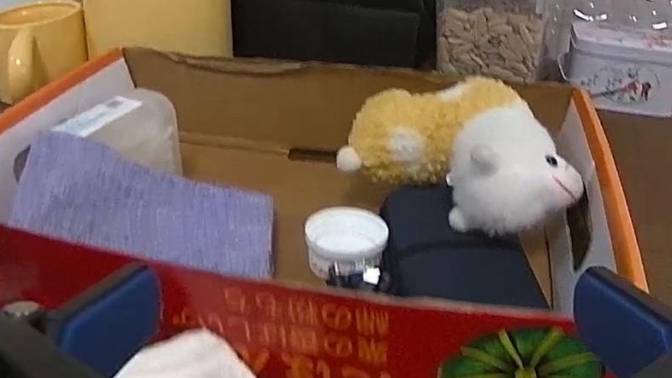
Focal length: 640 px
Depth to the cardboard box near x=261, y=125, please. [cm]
44.7 cm
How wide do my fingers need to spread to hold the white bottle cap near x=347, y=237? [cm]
4.2 cm
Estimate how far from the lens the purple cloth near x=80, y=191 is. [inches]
11.7 in
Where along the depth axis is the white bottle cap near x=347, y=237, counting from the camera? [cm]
30.8 cm
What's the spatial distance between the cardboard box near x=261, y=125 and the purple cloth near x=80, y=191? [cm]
16.7 cm
